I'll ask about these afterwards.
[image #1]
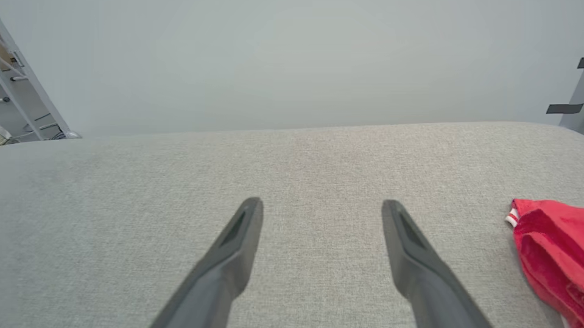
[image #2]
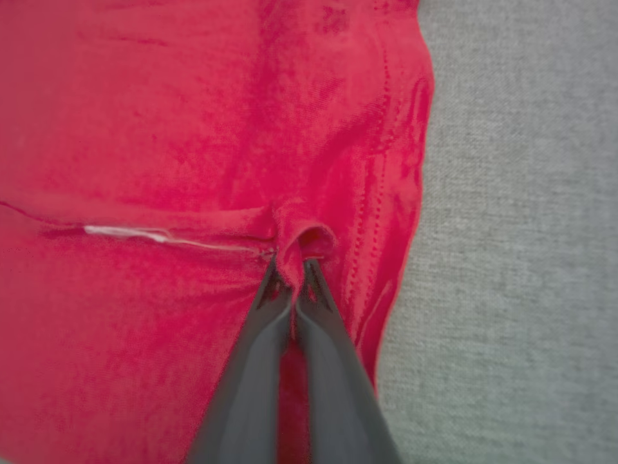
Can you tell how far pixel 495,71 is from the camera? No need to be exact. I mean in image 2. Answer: 11 cm
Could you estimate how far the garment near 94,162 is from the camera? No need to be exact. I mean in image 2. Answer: 11 cm
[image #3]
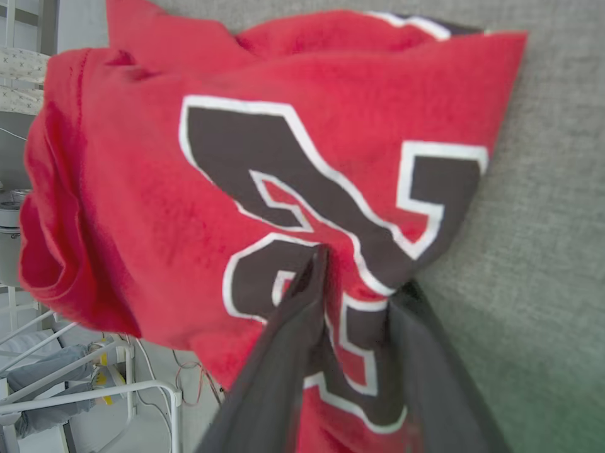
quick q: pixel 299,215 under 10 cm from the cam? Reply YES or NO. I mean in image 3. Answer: YES
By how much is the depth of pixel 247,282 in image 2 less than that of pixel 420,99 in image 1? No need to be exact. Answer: 51 cm
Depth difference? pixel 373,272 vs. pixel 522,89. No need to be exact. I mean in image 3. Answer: 2 cm
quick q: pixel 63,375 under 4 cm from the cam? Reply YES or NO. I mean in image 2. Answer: NO
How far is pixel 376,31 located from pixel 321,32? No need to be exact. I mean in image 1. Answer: 10 cm
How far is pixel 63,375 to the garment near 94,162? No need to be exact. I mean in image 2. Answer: 7 cm
